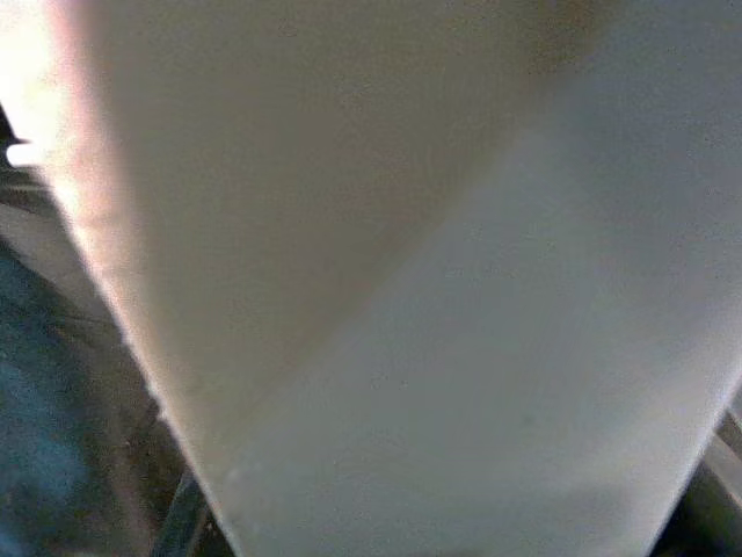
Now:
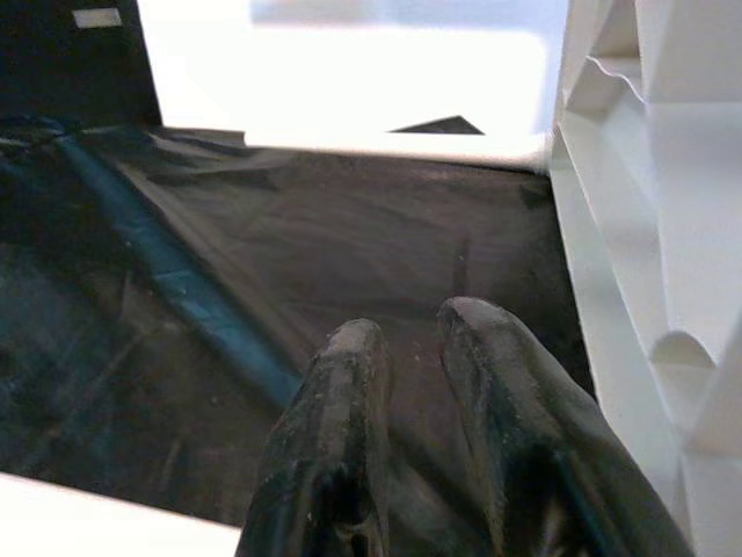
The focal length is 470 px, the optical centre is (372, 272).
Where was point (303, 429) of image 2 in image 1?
on the gripper
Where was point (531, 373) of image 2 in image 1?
on the gripper
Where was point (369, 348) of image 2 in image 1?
on the gripper
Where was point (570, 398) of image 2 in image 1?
on the gripper
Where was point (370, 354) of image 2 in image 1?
on the gripper
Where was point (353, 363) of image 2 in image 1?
on the gripper
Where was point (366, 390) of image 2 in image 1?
on the gripper
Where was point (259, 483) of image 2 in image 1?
on the gripper
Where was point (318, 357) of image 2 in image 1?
on the gripper
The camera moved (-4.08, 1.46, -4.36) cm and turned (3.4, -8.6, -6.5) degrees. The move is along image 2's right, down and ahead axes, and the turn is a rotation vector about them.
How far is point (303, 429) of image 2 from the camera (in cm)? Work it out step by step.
In image 1: it moves with the camera, so can't triangulate
Depth by eye ≈ 6.2 cm
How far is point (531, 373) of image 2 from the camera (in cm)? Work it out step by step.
In image 1: it moves with the camera, so can't triangulate
Depth by eye ≈ 6.7 cm
